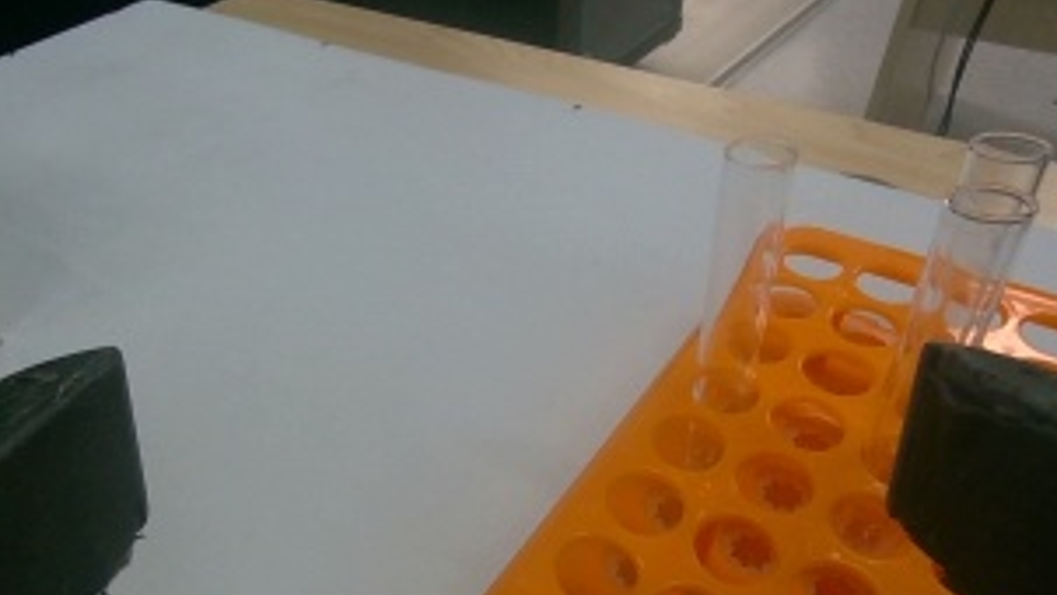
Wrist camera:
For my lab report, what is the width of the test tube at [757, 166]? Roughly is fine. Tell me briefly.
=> Close to 14 mm.
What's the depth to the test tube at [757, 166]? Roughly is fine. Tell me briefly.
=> Approximately 159 mm.
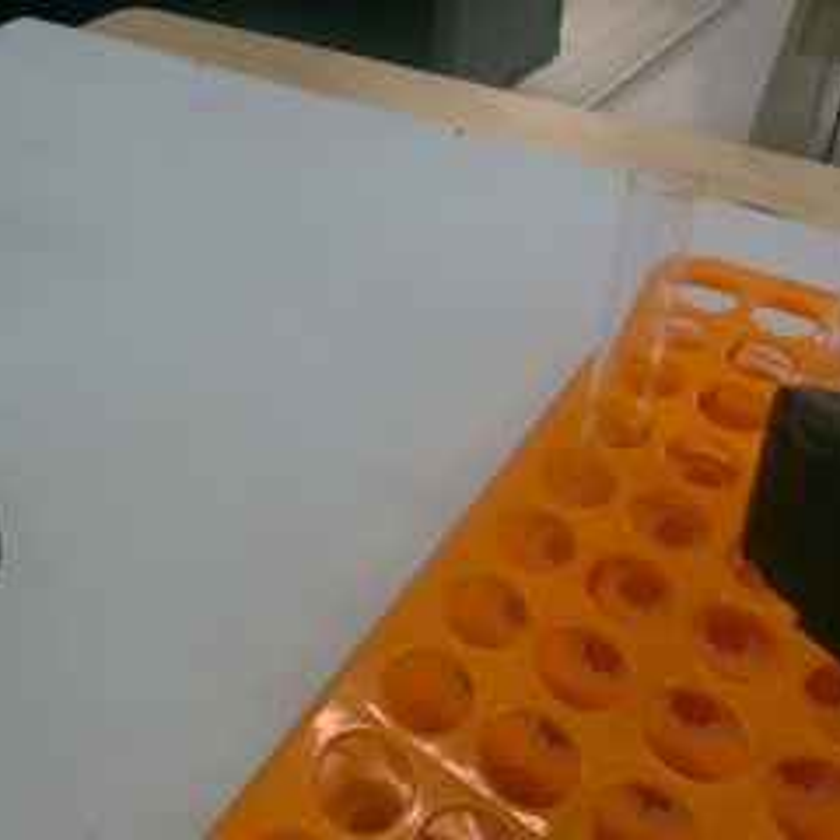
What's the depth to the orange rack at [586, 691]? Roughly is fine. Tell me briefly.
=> Approximately 153 mm.
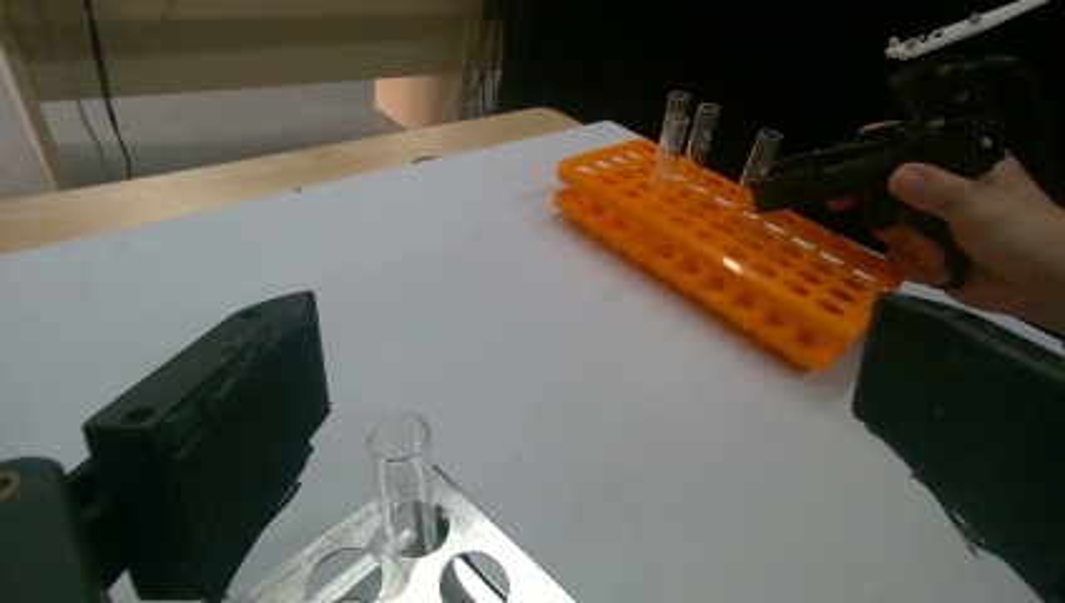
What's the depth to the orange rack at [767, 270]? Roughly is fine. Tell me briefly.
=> Approximately 361 mm.
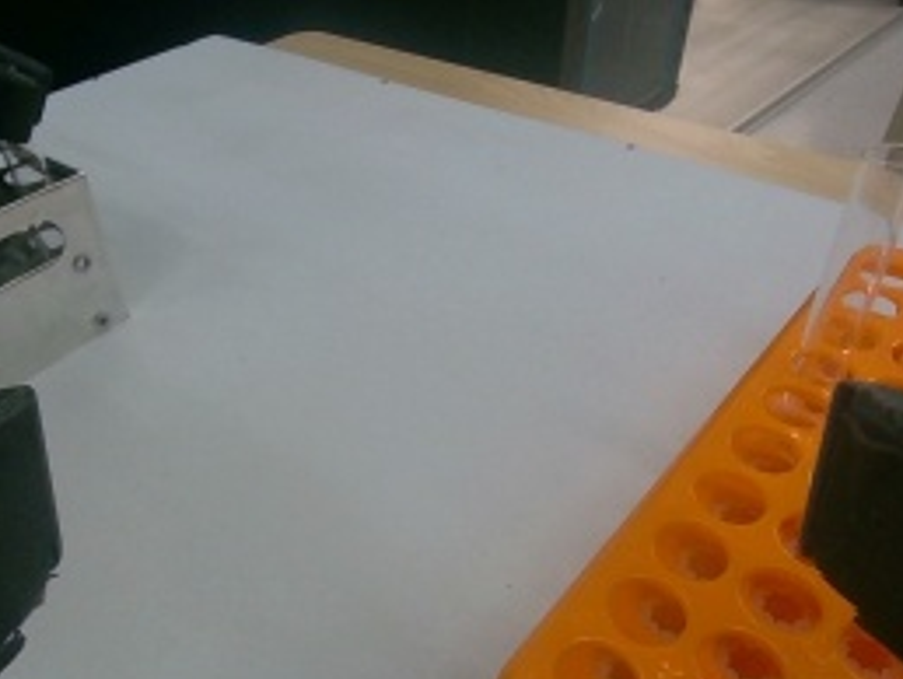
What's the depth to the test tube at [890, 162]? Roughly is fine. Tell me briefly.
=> Approximately 191 mm.
